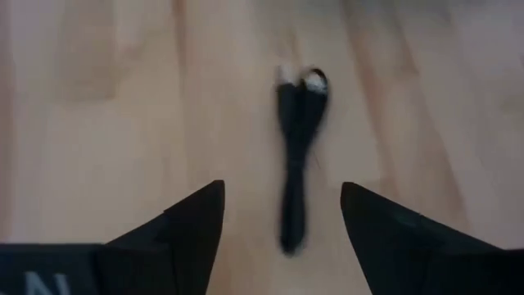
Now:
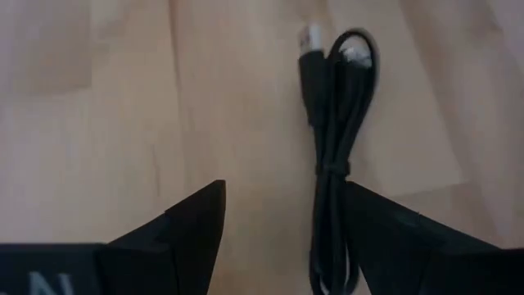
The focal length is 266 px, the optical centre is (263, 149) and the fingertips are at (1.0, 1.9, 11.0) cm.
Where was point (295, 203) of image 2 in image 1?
[267, 191]
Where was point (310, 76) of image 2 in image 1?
[283, 100]
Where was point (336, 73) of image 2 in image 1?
[299, 99]
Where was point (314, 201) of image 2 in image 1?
[283, 190]
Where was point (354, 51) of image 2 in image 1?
[314, 83]
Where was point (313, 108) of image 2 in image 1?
[284, 121]
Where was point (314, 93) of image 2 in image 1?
[285, 111]
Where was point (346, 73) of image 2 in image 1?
[306, 99]
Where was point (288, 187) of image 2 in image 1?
[261, 178]
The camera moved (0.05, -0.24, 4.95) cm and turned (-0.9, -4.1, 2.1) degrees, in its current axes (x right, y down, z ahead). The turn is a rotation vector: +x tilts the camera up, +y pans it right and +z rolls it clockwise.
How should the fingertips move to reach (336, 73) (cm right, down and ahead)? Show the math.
Same point in image 1: (299, 99)
Lens distortion: small
With the camera's turn undone = (299, 99) rotated by (0.9, 4.1, -2.1) degrees = (317, 92)
Parallax in x = 317 − 336 = -19 px
Pixels from centre = 317 − 263 = 54 px
Depth = (focal length × move right − pixels from centre × move ahead) ÷ parallax = (266 × 0.05 − 54 × 4.95) ÷ (-19) = (13.3 − 267.3) ÷ (-19) = -254 ÷ (-19) = 13.4 cm
Right of the camera = (x − centre x) × depth ÷ focal length = (336 − 263) × 13.4 ÷ 266 = 3.7 cm
Down from the camera = (y − centre y) × depth ÷ focal length = (73 − 149) × 13.4 ÷ 266 = -3.8 cm
From the fingertips = (right, down, depth) − fingertips = (3.7, -3.8, 13.4) − (1.0, 1.9, 11.0) = (2.7, -5.7, 2.4) cm
Between the fingers? no
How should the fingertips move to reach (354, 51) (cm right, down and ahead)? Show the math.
Same point in image 1: (314, 83)
Lens distortion: small, but the point shifts too little to triangulate reliably
Depth by eye ≈ 13.6 cm
Right of the camera = (x − centre x) × depth ÷ focal length = (354 − 263) × 13.6 ÷ 266 = 4.7 cm
Down from the camera = (y − centre y) × depth ÷ focal length = (51 − 149) × 13.6 ÷ 266 = -5.0 cm
From the fingertips = (right, down, depth) − fingertips = (4.7, -5.0, 13.6) − (1.0, 1.9, 11.0) = (3.7, -6.9, 2.6) cm
Between the fingers? no
